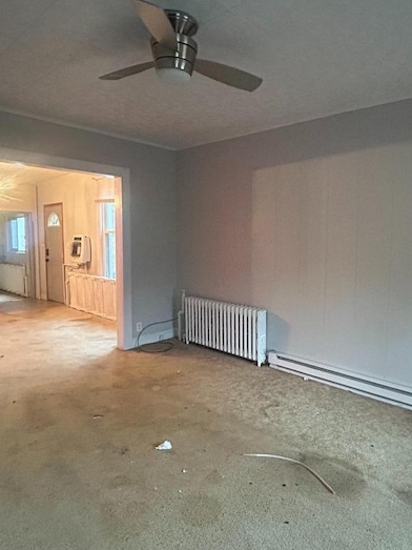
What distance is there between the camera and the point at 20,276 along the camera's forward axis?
375 inches

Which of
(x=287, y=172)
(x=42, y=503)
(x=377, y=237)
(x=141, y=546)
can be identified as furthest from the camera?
(x=287, y=172)

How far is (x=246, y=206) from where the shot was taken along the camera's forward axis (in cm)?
442

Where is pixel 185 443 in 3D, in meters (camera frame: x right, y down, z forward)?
(-0.13, 1.18, 2.68)

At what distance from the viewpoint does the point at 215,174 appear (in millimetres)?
4746

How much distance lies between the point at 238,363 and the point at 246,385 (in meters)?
0.65

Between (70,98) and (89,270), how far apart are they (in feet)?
14.0

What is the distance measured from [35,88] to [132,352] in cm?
298

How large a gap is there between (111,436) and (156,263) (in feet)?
8.93

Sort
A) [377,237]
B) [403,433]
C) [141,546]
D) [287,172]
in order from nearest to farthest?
[141,546] → [403,433] → [377,237] → [287,172]

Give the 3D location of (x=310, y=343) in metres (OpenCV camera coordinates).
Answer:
(1.12, 0.72, 3.88)

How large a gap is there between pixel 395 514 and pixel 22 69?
3716mm

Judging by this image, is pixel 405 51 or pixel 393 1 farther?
pixel 405 51

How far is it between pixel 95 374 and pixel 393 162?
3.56 meters

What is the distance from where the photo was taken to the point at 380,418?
9.67 feet

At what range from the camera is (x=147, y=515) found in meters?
2.00

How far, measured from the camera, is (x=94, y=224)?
7.03 m

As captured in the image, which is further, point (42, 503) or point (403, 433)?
point (403, 433)

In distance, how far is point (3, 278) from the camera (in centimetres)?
1028

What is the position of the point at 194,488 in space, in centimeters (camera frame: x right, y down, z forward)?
(-5, 123, 219)

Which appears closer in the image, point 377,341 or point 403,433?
point 403,433

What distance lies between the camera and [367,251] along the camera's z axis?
11.0 feet

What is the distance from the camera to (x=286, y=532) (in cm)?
184
